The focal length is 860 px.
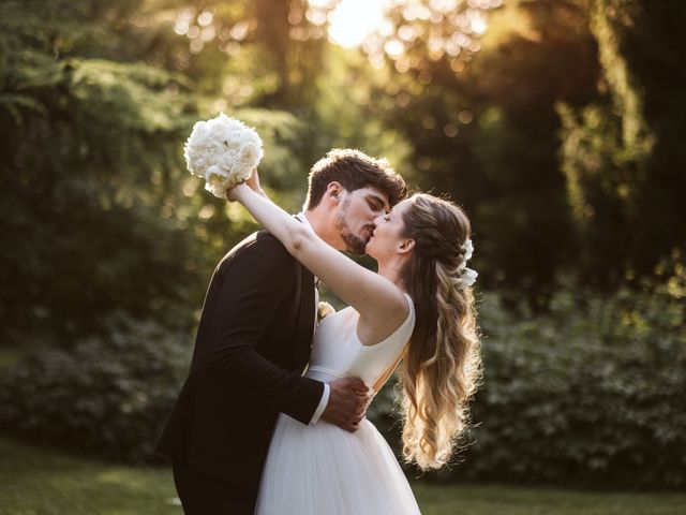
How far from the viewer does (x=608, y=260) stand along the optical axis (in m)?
13.8

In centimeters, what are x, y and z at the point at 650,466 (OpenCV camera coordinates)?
(259, 176, 725)

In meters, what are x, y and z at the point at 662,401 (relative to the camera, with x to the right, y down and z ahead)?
(2.77, 1.25, 7.43)

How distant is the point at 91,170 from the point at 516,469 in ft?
15.8

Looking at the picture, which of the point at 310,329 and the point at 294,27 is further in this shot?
the point at 294,27

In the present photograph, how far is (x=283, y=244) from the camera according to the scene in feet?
9.89

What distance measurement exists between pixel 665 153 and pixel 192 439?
9.86 m

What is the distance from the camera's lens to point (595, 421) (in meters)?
7.50

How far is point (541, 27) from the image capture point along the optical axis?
20469 millimetres

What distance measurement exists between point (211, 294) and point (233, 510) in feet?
2.50

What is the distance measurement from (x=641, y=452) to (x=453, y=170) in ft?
71.0

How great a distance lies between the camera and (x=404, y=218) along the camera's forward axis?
3316 mm

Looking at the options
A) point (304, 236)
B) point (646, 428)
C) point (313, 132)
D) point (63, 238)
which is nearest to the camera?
point (304, 236)

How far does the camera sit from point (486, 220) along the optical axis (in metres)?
22.8

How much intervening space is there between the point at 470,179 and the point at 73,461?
20918mm

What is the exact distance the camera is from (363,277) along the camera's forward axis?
9.78 feet

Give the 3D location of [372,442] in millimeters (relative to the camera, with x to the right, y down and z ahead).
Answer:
(114, 718, 3334)

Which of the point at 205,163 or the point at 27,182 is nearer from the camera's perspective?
the point at 205,163

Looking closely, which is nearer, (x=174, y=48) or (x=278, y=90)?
(x=174, y=48)

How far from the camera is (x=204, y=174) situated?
3.12 meters

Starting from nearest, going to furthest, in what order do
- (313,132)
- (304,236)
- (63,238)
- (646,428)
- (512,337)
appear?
(304,236) → (646,428) → (512,337) → (63,238) → (313,132)

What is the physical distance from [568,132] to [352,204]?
13.3m

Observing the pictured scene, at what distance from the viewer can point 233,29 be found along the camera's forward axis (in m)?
18.7
